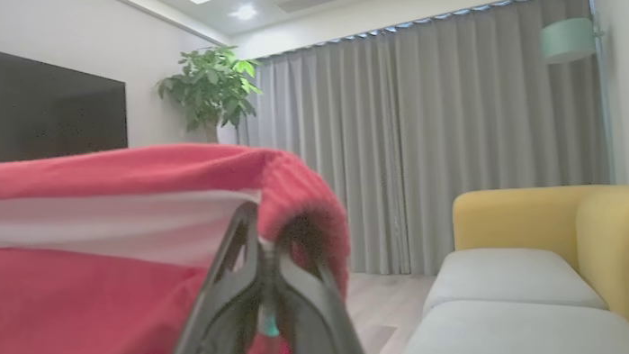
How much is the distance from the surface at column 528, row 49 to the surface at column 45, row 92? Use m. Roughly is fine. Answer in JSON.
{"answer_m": 3.3}
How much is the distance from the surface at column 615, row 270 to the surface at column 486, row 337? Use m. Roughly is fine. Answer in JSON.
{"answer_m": 0.7}
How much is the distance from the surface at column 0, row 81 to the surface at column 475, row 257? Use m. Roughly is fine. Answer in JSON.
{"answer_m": 2.6}
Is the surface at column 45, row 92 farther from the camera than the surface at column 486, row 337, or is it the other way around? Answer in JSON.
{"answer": "surface at column 45, row 92"}
